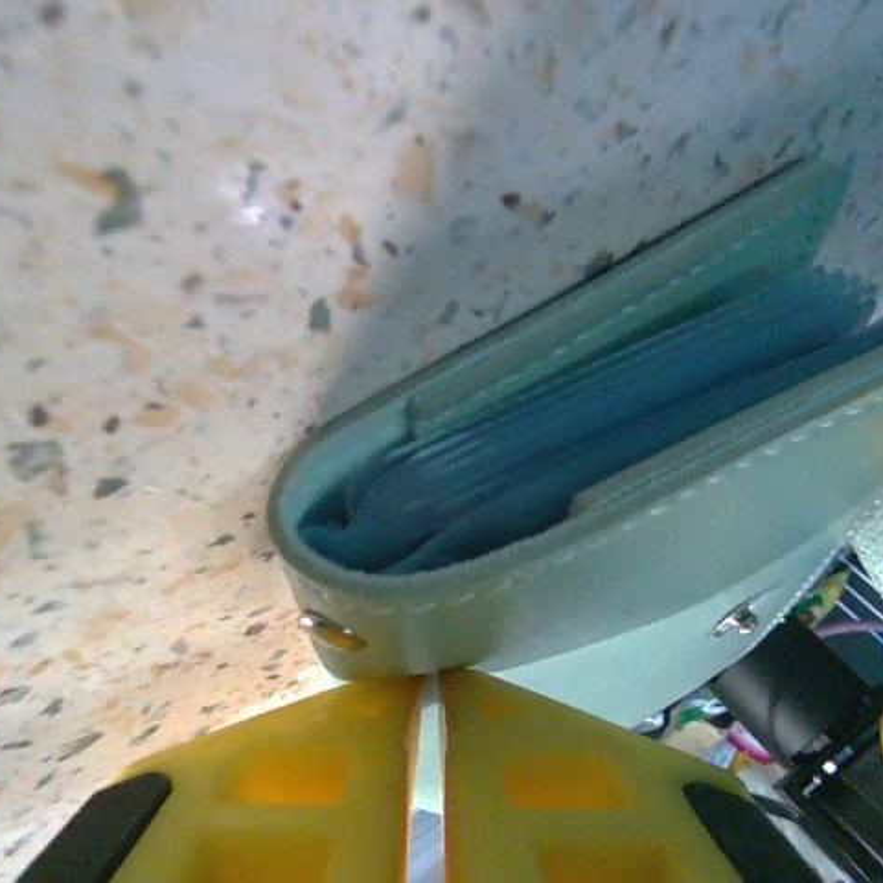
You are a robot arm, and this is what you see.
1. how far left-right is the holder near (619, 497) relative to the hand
Maybe 1.6 centimeters to the right.
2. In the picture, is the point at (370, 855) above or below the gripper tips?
In the picture, the point at (370, 855) is below the gripper tips.
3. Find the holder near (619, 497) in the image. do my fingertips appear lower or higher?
In the image, the fingertips appear lower than the holder near (619, 497).
